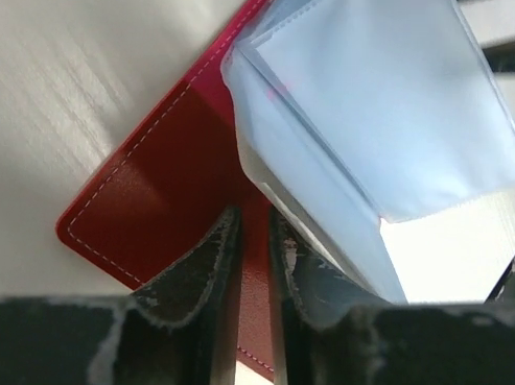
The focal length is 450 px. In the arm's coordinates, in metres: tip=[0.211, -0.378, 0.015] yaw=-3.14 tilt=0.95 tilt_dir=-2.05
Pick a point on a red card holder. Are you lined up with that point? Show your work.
Red card holder: at (148, 205)
Where the gripper would land if it went straight down: (240, 211)
Gap right in the image: about -0.033 m
Gap up in the image: about 0.005 m
Image right, in the arm's axes = (cos(yaw), sin(yaw)) = (cos(-3.14), sin(-3.14)) = (-1.000, -0.002)
Image up, in the arm's axes = (-sin(yaw), cos(yaw)) = (0.002, -1.000)
Move = gap right * image right + gap up * image up = -0.033 * (-1.000, -0.002) + 0.005 * (0.002, -1.000) = (0.033, -0.005) m
New position = tip + move = (0.211, -0.378) + (0.033, -0.005) = (0.244, -0.383) m
Distance to move = sqrt(0.033^2 + (-0.005)^2) = 0.033 m
Lined up (within 0.02 m)? 0.033 >= 0.02, so no
